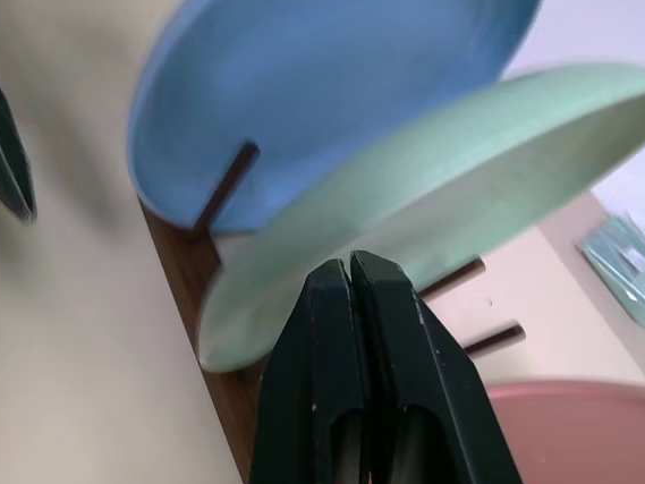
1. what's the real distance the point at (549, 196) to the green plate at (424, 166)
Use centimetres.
13.0 cm
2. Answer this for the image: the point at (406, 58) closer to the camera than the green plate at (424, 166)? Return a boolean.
false
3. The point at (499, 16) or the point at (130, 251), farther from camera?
the point at (130, 251)
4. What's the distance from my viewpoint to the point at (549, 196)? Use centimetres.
19.7 cm
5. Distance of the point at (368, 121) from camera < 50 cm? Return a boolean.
true
